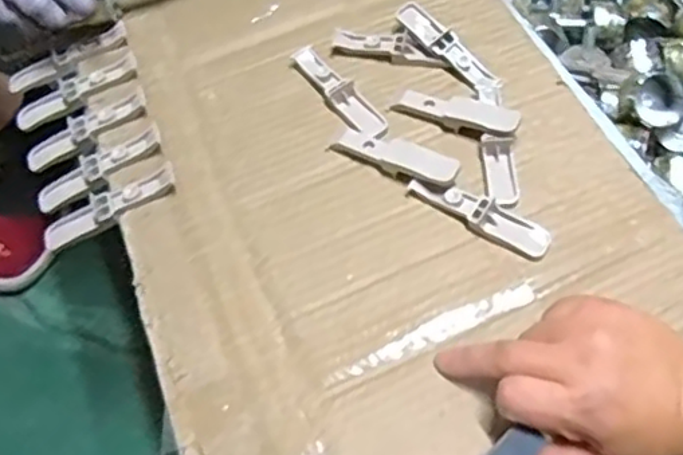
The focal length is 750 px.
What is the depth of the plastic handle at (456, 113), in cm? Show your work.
Opposite edges: (393, 103), (520, 122)
Real span ≈ 9.2 cm
Apparent span = √((520 - 393)² + (122 - 103)²) = 128 px
Depth = focal length · real span / apparent span = 750 · 9.2 / 128 = 53.9 cm
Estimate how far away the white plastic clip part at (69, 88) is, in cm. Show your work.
Opposite edges: (18, 126), (134, 57)
Real span ≈ 10.4 cm
Apparent span = √((134 - 18)² + (126 - 57)²) = 135 px
Depth = focal length · real span / apparent span = 750 · 10.4 / 135 = 57.8 cm
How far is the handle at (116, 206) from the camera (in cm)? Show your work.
Opposite edges: (44, 239), (173, 174)
Real span ≈ 9.9 cm
Apparent span = √((173 - 44)² + (239 - 174)²) = 144 px
Depth = focal length · real span / apparent span = 750 · 9.9 / 144 = 51.6 cm
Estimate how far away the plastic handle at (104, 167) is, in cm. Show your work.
Opposite edges: (39, 205), (158, 130)
Real span ≈ 10.1 cm
Apparent span = √((158 - 39)² + (205 - 130)²) = 141 px
Depth = focal length · real span / apparent span = 750 · 10.1 / 141 = 53.7 cm
